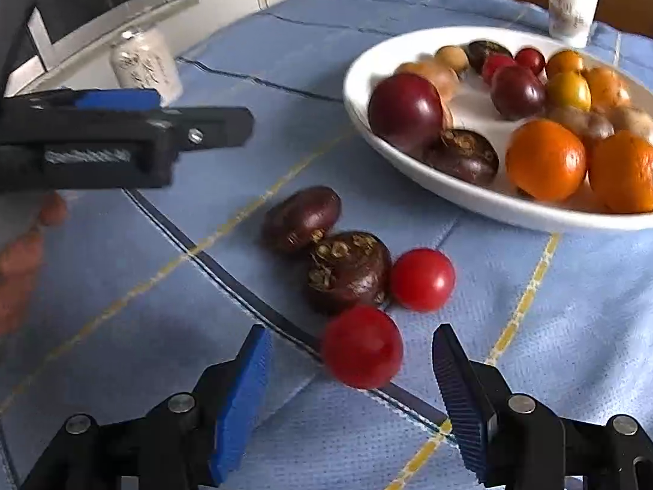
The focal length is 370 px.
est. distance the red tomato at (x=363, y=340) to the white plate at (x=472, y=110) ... 20 centimeters
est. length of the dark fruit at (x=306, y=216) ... 4 centimeters
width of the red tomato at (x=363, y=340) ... 3 centimeters
